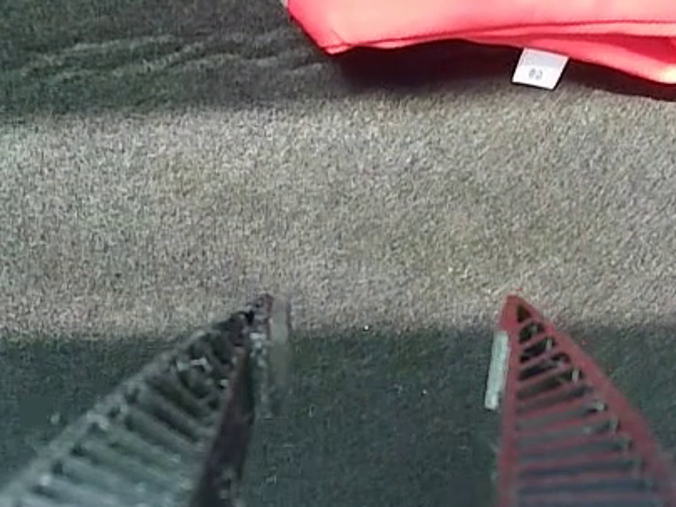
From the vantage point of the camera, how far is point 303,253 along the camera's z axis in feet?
0.884

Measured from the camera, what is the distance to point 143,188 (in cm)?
26.1

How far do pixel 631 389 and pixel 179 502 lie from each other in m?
0.235

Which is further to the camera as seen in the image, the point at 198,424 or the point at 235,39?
the point at 235,39

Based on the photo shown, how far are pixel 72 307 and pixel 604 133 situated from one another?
0.197 meters

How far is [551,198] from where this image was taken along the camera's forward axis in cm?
26.9

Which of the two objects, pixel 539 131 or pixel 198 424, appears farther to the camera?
pixel 539 131

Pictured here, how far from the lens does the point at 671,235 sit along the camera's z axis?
27.4 cm

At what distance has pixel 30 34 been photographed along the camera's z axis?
0.247 metres

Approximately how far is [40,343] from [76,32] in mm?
111

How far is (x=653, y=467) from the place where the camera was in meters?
0.095

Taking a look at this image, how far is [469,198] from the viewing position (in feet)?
0.880

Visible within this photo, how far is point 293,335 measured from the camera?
27.6 centimetres

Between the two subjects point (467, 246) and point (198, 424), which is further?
point (467, 246)

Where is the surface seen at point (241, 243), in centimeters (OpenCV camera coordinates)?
(-3.4, -0.4, 26.7)

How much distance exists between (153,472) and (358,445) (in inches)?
7.95

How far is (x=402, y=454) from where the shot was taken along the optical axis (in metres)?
0.289

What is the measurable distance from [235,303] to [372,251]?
0.053 m

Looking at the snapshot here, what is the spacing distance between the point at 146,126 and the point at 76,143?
0.025 metres

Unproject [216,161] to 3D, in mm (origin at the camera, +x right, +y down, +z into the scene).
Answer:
(-42, -32, 260)

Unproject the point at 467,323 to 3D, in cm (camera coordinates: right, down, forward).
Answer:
(4.7, 2.5, 27.9)
